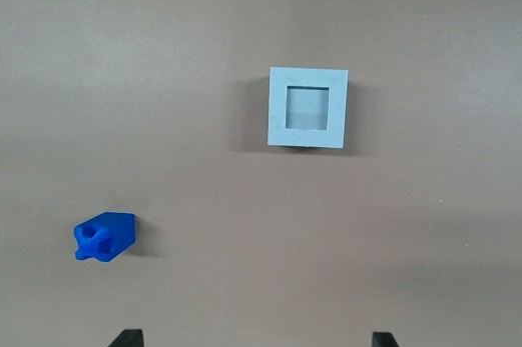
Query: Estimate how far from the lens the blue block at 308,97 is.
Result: 46.1 cm.
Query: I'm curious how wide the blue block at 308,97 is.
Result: 8.9 cm.
